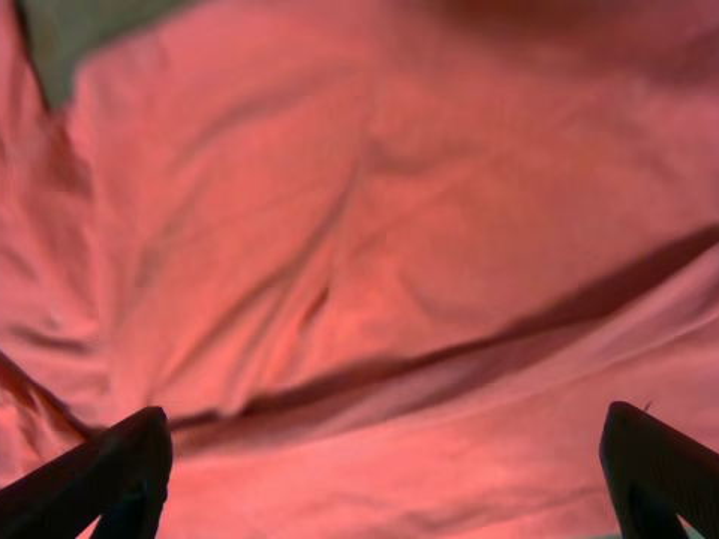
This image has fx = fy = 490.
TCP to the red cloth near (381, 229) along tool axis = 15.7 cm
